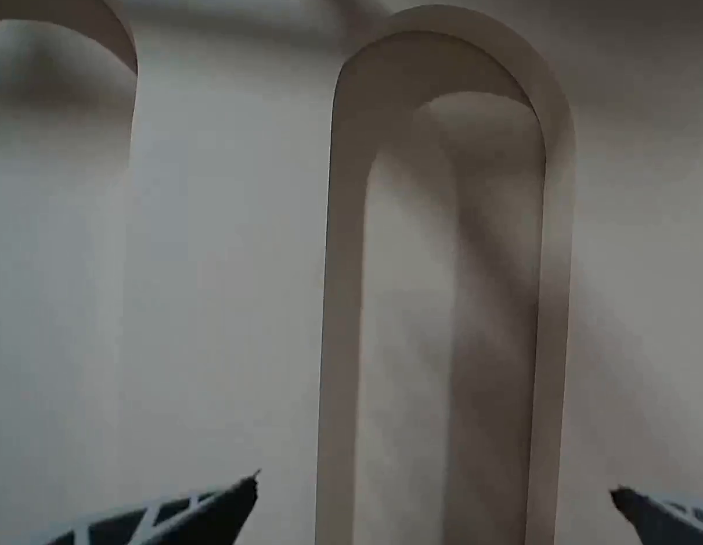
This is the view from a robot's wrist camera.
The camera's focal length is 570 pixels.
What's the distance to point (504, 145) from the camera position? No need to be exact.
Approximately 1.9 meters.

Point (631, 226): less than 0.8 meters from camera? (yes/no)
No.

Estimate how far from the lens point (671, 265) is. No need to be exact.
Approximately 1.8 meters.

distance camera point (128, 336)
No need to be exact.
Approximately 1.4 meters.

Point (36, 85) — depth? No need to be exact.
Approximately 1.6 meters.

